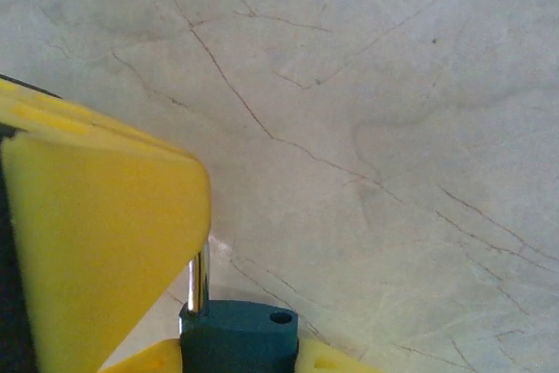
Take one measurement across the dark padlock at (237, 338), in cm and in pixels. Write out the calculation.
Physical size ≈ 2.4 cm
Edges: (180, 338), (297, 338)
Apparent size = 297 − 180 = 117 px
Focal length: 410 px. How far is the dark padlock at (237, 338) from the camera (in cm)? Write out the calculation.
Depth = focal length × physical size ÷ apparent size = 410 × 2.4 ÷ 117 = 8.4 cm
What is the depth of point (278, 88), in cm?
8.7
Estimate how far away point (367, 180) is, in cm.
8.4
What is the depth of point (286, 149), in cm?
8.9
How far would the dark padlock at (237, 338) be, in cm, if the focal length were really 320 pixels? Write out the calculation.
Depth = focal length × physical size ÷ apparent size = 320 × 2.4 ÷ 117 = 6.6 cm
